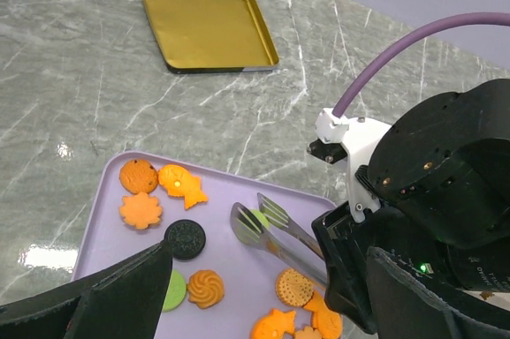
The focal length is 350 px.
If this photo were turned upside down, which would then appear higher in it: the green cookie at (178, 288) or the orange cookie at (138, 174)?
the green cookie
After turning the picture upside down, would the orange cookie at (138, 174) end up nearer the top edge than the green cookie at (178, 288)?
no
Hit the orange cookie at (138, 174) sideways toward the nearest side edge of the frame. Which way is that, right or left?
left
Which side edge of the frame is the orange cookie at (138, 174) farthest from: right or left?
right
